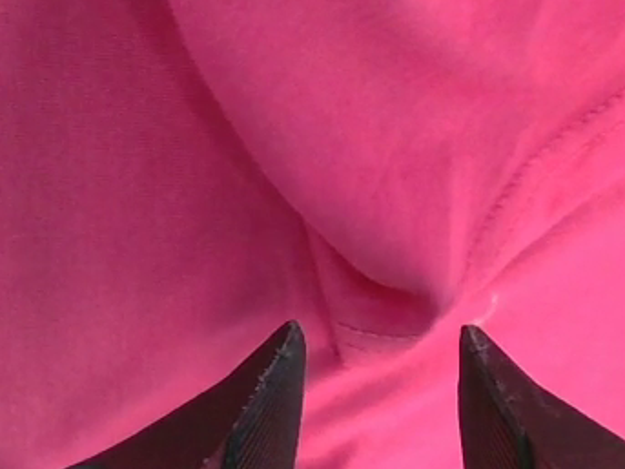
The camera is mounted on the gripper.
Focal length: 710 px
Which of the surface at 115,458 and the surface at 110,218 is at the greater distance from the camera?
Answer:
surface at 110,218
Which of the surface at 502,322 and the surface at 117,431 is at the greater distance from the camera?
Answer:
surface at 502,322
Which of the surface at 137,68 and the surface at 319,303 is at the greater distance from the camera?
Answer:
surface at 319,303
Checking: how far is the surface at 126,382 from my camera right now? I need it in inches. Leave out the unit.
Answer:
6
